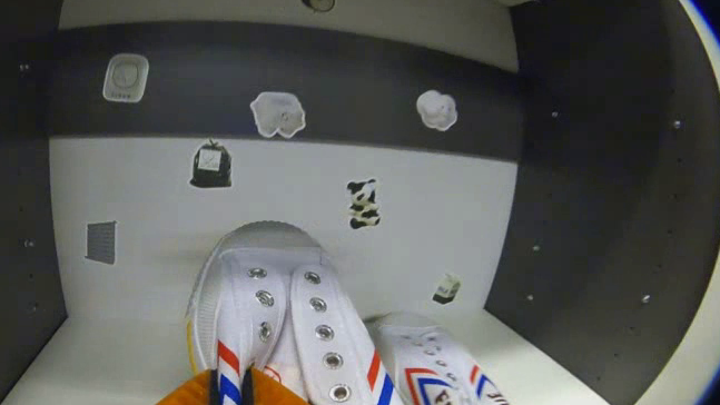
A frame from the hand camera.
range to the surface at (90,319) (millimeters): 255
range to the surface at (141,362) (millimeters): 225
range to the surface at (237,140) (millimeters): 273
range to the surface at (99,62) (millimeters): 213
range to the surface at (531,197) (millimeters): 369
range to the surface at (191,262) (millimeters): 284
